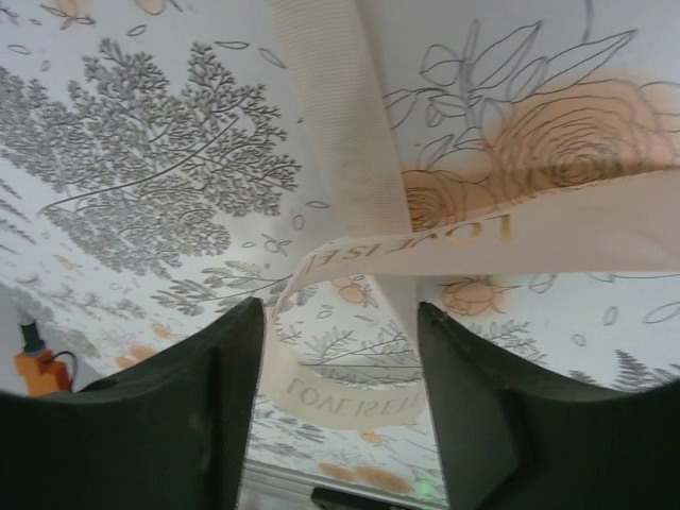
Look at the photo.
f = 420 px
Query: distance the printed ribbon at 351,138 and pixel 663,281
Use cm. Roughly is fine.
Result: 10
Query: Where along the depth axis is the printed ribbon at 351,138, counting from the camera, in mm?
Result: 118
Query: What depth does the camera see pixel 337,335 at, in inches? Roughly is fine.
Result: 7
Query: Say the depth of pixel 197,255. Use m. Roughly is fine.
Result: 0.18
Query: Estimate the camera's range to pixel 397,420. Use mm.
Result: 206
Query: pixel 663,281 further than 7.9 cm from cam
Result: yes
